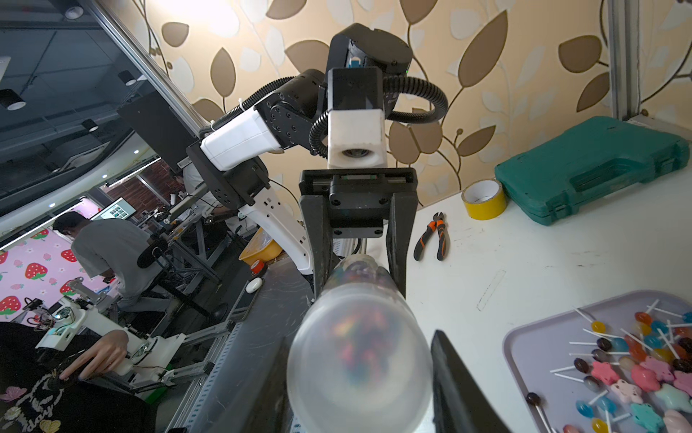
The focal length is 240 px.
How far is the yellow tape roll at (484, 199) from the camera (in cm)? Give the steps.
True span ≈ 10.0 cm
Edge pixels: (478, 180), (490, 218)
Apparent span = √((490 − 478)² + (218 − 180)²) = 40 px
Depth = focal length × true span ÷ apparent span = 240 × 10.0 ÷ 40 = 60.0 cm
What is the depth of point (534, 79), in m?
0.579
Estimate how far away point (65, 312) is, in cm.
79.7
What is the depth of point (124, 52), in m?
0.678
